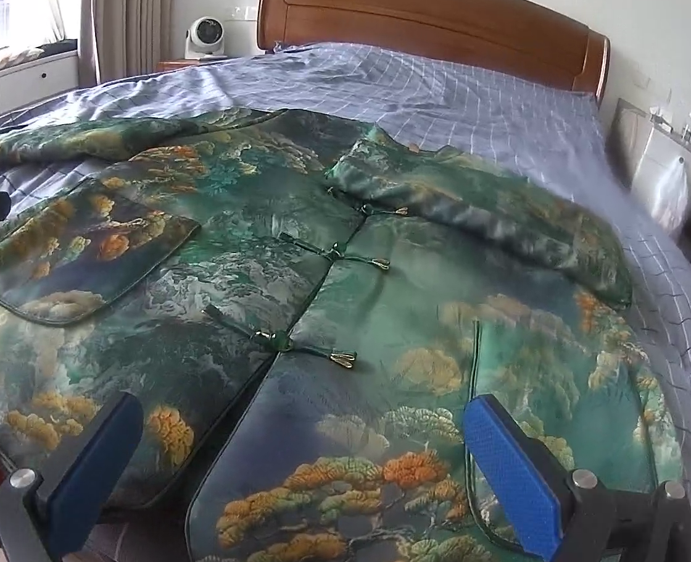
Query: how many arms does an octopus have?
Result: an octopus has eight arms.
Query: How far off is the jacket at (297, 306) from whoever took this picture? Report lengths in inches. Number only.
Result: 9.1
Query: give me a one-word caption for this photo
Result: clothing
Query: How far from the camera would you say the spot at pixel (298, 388) is? Report lengths in inches. Number only.
Result: 7.0
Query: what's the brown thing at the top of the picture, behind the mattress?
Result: a wooden headboard
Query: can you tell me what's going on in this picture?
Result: a green patterned jacket with orange and yellow tree designs is laid out on a bed, with a gripper's two blue-padded fingers reaching in from the bottom.
